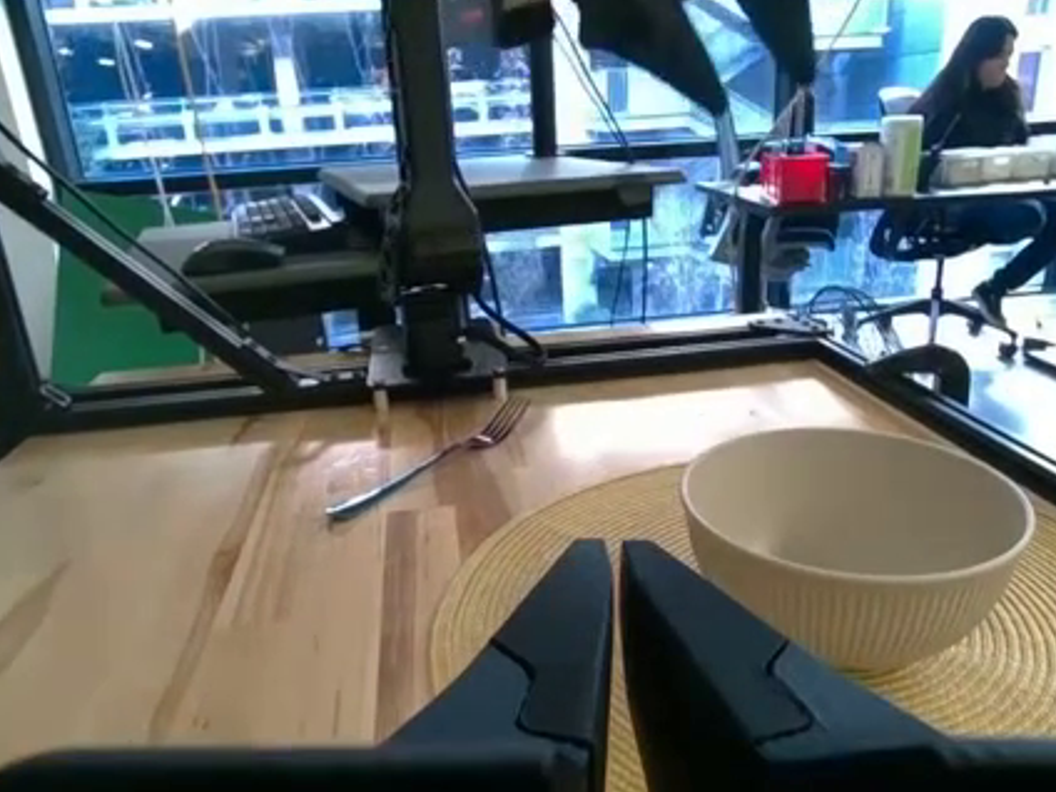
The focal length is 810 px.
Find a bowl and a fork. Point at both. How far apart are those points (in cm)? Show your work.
Bowl: pixel (860, 529), depth: about 42.0 cm
Fork: pixel (511, 414), depth: about 68.1 cm
Difference across the image: about 20.2 cm
Depth difference = 68.1 - 42.0 = 26.1 cm
Distance = sqrt(difference across the image^2 + depth difference^2) = sqrt(20.2^2 + 26.1^2) = 33.0 cm
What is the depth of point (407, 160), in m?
0.65
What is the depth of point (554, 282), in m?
3.04
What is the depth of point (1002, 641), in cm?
37.1
